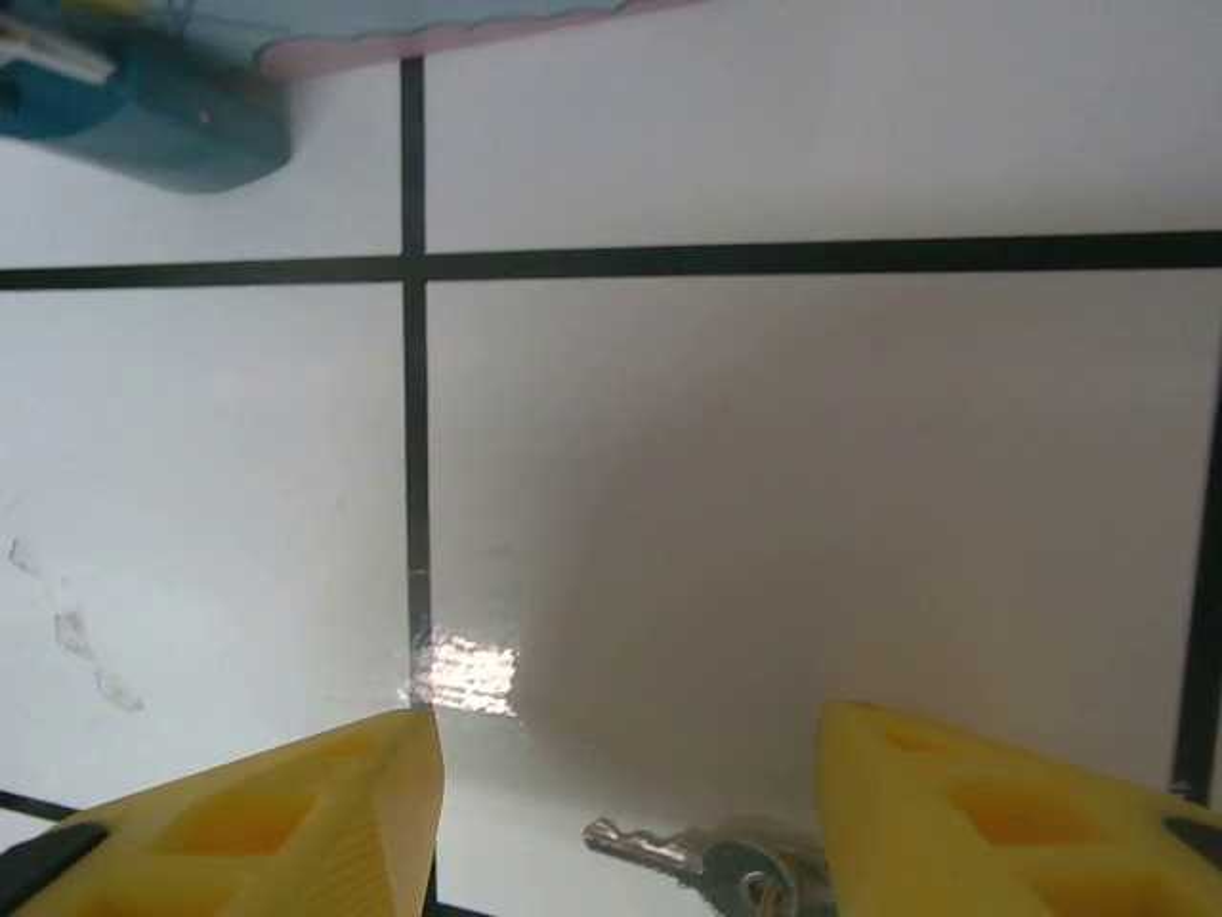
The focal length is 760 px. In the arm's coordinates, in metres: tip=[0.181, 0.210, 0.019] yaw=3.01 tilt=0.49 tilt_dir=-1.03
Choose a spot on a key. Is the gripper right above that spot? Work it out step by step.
Key: at (711, 862)
Going straight down, the gripper lands at: (652, 708)
Gap right in the image ≈ 0.008 m
Gap up in the image ≈ -0.022 m
Image right, in the arm's axes = (cos(yaw), sin(yaw)) = (cos(3.01), sin(3.01)) = (-0.991, 0.131)
Image up, in the arm's axes = (-sin(yaw), cos(yaw)) = (-0.131, -0.991)
Move = gap right × image right + gap up × image up = 0.008 × (-0.991, 0.131) + (-0.022) × (-0.131, -0.991) = (-0.005, 0.023) m
New position = tip + move = (0.181, 0.210) + (-0.005, 0.023) = (0.176, 0.233) m
Length of the move = √((-0.005)² + 0.023²) = 0.024 m
Lined up (within 0.02 m)? 0.024 ≥ 0.02, so no
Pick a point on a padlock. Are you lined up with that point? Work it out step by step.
Padlock: at (155, 119)
Going straight down, the gripper lands at: (652, 708)
Gap right in the image ≈ -0.056 m
Gap up in the image ≈ 0.078 m
Image right, in the arm's axes = (cos(yaw), sin(yaw)) = (cos(3.01), sin(3.01)) = (-0.991, 0.131)
Image up, in the arm's axes = (-sin(yaw), cos(yaw)) = (-0.131, -0.991)
Move = gap right × image right + gap up × image up = -0.056 × (-0.991, 0.131) + 0.078 × (-0.131, -0.991) = (0.045, -0.085) m
New position = tip + move = (0.181, 0.210) + (0.045, -0.085) = (0.226, 0.125) m
Length of the move = √(0.045² + (-0.085)²) = 0.096 m
Lined up (within 0.02 m)? 0.096 ≥ 0.02, so no
